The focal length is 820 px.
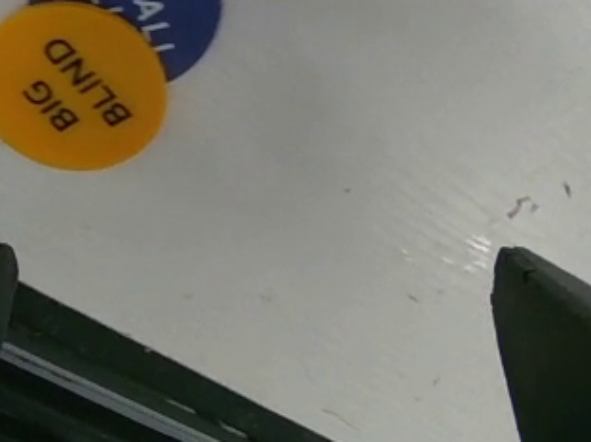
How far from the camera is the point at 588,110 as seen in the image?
243 mm

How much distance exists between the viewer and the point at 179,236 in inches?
9.62

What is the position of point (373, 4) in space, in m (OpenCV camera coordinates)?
(0.020, -0.057, 0.214)

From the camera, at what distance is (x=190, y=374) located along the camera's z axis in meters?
0.278

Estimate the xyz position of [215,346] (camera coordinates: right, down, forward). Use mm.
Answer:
(-26, 40, 270)

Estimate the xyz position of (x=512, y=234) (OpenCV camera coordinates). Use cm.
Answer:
(6.8, 0.4, 26.3)

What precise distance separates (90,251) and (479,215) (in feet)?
0.390

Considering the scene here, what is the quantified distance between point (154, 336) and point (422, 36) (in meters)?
0.125

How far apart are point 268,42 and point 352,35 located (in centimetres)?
2.3

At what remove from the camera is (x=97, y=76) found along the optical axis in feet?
0.672

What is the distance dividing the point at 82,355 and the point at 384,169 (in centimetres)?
11.4

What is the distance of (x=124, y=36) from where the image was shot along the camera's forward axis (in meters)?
0.200

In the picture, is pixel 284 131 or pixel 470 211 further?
pixel 470 211

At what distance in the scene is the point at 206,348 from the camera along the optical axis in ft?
0.886

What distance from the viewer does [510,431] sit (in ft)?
1.031

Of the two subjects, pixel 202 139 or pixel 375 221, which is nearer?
pixel 202 139

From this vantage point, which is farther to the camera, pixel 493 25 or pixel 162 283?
pixel 162 283

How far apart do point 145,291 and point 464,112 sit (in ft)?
0.360

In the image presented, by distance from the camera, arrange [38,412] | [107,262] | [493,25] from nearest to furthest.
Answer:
[493,25]
[107,262]
[38,412]

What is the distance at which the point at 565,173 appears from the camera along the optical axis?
0.831ft

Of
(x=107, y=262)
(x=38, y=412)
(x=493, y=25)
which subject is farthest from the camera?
(x=38, y=412)

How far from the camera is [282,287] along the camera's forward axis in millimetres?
261
